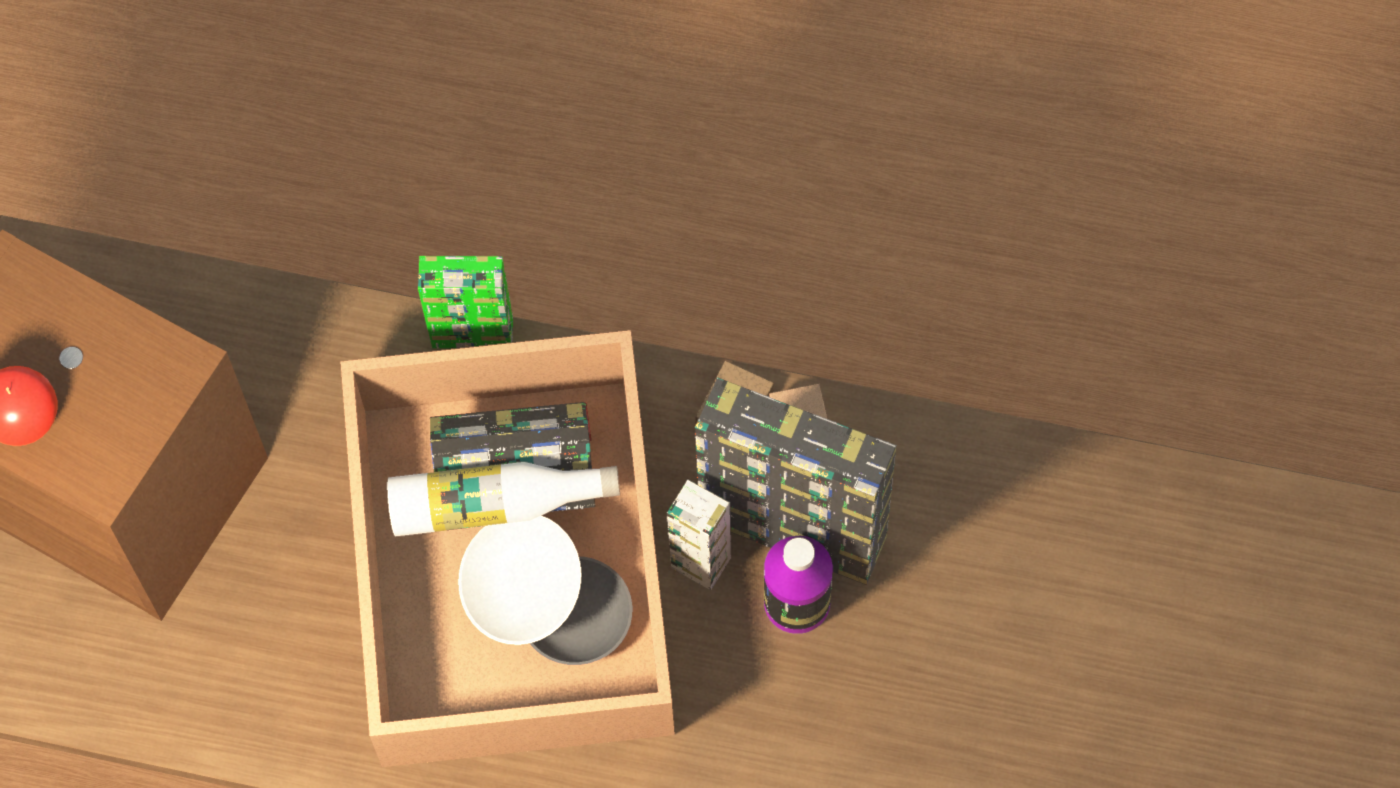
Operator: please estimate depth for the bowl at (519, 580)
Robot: Around 3.56 metres.
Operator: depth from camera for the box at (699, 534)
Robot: Around 3.45 metres.
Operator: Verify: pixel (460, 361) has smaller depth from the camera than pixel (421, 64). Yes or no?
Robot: Yes.
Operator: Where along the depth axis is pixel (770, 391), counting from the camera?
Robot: Around 3.66 metres.
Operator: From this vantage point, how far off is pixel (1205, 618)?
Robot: Around 3.58 metres.
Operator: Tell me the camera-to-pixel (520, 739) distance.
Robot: Around 3.50 metres.
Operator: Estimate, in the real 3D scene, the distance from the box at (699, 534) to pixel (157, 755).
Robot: Around 0.61 metres.
